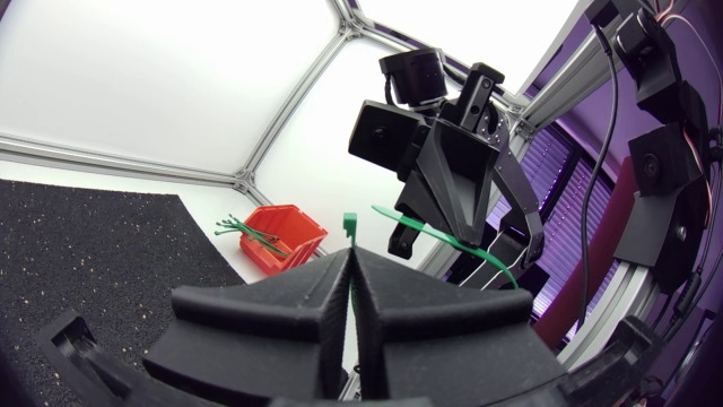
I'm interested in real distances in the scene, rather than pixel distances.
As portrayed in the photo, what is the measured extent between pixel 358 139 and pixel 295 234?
61.9 centimetres

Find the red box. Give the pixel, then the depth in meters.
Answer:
(286,244), 0.766 meters

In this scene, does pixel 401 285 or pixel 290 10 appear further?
pixel 290 10

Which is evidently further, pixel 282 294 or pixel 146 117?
pixel 146 117

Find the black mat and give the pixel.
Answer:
[92,244]

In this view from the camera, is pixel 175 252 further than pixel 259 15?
No

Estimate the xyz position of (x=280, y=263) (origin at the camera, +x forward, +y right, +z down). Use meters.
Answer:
(0.536, -0.156, 0.177)

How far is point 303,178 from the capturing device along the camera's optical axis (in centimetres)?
89.7

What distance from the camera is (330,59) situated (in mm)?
886

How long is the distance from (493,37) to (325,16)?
567 mm

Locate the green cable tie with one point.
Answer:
(351, 224)

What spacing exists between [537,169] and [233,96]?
2.705m

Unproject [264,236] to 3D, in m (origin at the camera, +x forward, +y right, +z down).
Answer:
(0.676, -0.239, 0.147)

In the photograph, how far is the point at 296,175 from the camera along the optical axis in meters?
0.905

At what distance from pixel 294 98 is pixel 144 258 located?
74.0cm

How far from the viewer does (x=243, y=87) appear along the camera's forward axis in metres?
0.704

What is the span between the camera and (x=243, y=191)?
90.9 cm

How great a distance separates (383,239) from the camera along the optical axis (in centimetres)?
80.7

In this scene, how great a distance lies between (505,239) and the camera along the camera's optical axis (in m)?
0.389

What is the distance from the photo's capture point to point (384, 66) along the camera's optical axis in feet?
0.742
